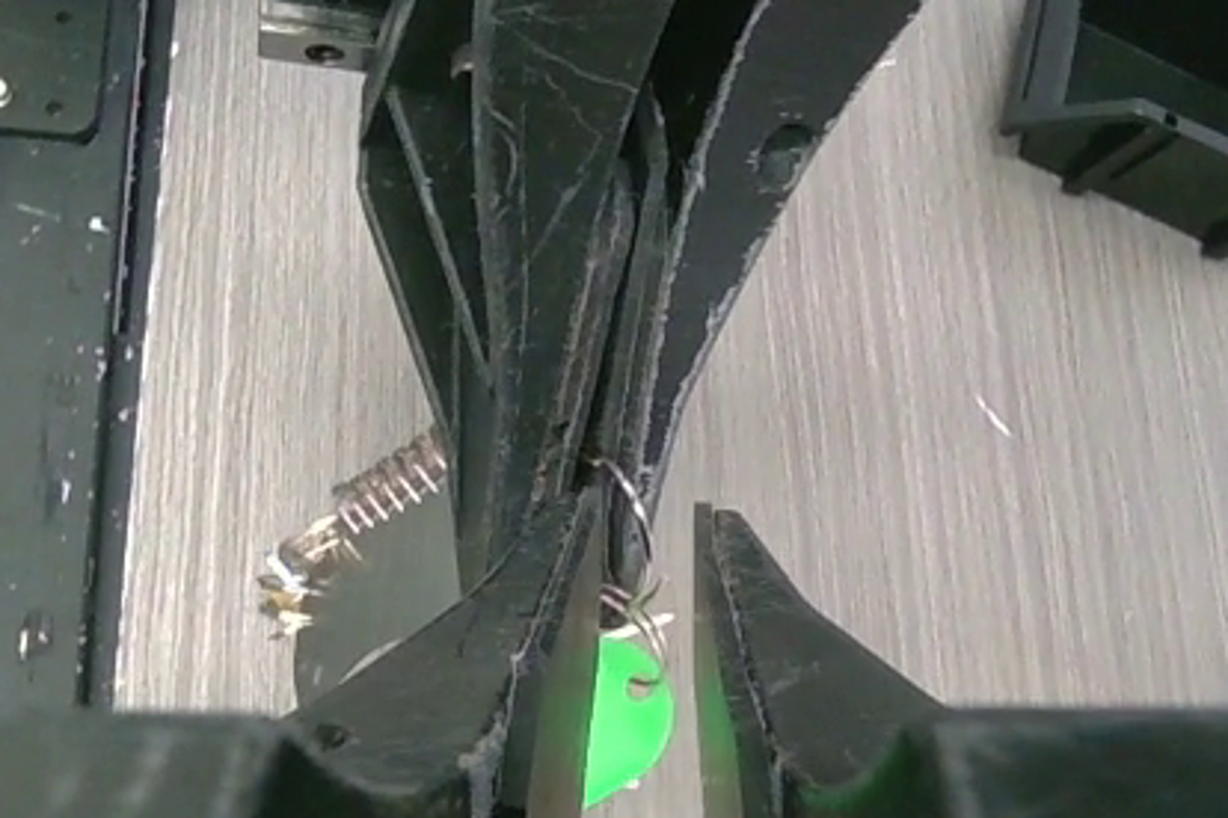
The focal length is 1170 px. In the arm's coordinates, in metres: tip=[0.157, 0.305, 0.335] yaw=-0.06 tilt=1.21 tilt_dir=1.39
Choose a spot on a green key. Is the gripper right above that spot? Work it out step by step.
Green key: at (612, 742)
Going straight down, the gripper lands at: (608, 547)
Offset right in the picture ≈ 0.004 m
Offset up in the picture ≈ -0.026 m
Picture right, in the arm's axes = (cos(yaw), sin(yaw)) = (cos(-0.06), sin(-0.06)) = (0.998, -0.060)
Picture up, in the arm's axes = (-sin(yaw), cos(yaw)) = (0.060, 0.998)
Move = offset right * picture right + offset up * picture up = 0.004 * (0.998, -0.060) + (-0.026) * (0.060, 0.998) = (0.002, -0.026) m
Target = tip + move = (0.157, 0.305) + (0.002, -0.026) = (0.159, 0.279) m
Length of the move = sqrt(0.002^2 + (-0.026)^2) = 0.026 m
Lined up (within 0.02 m)? 0.026 >= 0.02, so no
